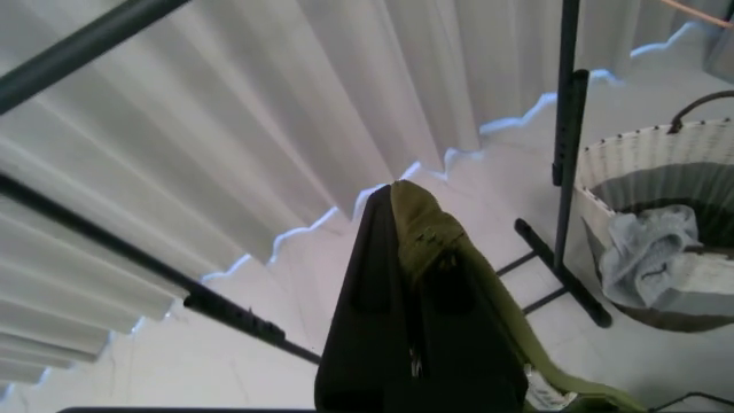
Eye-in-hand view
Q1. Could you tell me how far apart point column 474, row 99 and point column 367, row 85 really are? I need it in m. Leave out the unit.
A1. 0.4

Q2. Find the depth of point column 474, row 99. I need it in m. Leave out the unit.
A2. 1.3

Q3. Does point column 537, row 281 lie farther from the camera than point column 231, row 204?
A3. no

